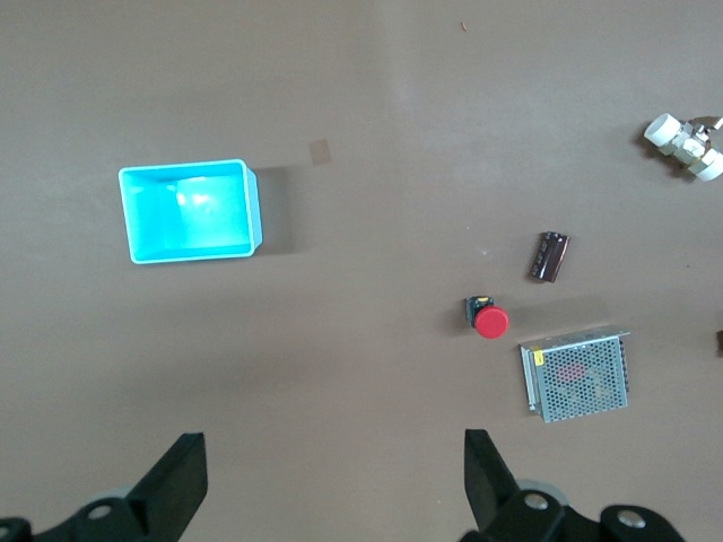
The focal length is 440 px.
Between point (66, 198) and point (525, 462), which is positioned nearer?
point (66, 198)

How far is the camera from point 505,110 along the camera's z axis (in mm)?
542

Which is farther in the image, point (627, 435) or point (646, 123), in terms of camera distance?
point (627, 435)

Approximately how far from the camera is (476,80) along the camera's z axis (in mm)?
537

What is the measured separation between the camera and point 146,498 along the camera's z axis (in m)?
0.113

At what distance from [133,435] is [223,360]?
0.172m

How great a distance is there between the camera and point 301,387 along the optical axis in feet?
1.963

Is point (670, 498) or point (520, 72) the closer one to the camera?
point (520, 72)

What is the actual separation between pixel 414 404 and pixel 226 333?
273 millimetres

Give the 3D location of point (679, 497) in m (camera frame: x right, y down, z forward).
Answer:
(0.447, 0.315, 0.618)

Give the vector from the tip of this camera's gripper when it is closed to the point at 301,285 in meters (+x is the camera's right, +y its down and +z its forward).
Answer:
(-0.074, -0.050, 0.413)

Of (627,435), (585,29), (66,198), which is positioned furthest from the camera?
(627,435)

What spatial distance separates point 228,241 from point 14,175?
28.6cm

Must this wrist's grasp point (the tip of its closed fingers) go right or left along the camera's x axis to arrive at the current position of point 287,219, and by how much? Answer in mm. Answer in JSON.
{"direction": "left", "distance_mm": 90}

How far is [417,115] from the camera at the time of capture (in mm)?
544

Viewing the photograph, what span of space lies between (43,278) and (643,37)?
822mm

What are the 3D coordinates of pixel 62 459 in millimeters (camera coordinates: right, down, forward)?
(-430, 261, 617)

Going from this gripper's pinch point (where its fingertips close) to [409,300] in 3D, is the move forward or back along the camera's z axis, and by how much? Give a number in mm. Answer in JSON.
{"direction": "forward", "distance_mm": 415}

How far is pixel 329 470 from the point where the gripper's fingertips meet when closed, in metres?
0.501

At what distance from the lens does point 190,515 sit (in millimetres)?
134

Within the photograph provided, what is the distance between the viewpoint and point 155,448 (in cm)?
61.3

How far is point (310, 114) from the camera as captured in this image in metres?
0.545

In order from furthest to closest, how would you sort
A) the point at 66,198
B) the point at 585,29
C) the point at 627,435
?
1. the point at 627,435
2. the point at 66,198
3. the point at 585,29

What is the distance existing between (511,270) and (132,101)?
1.730 ft

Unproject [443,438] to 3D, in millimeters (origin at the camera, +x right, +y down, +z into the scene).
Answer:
(109, 227, 608)

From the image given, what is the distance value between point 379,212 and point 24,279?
48.0 centimetres

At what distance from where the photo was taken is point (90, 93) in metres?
0.543
